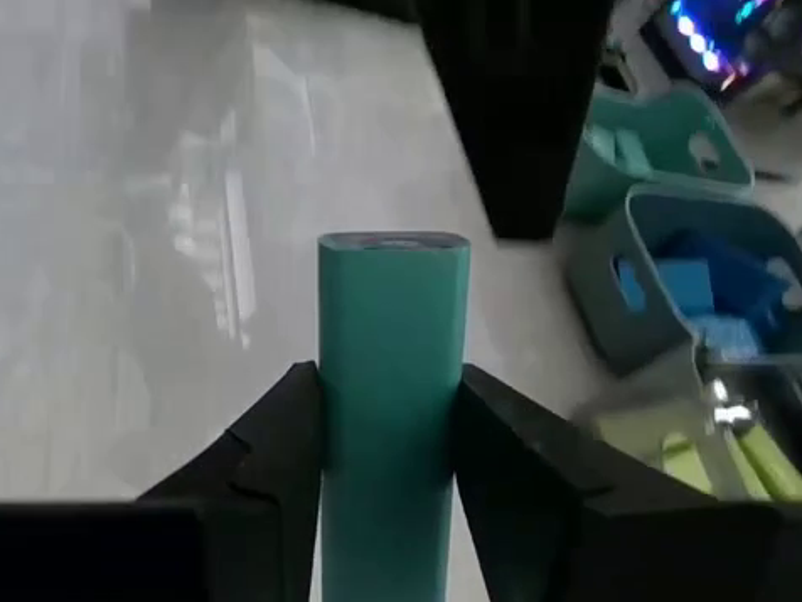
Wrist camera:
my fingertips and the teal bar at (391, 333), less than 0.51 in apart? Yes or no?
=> No
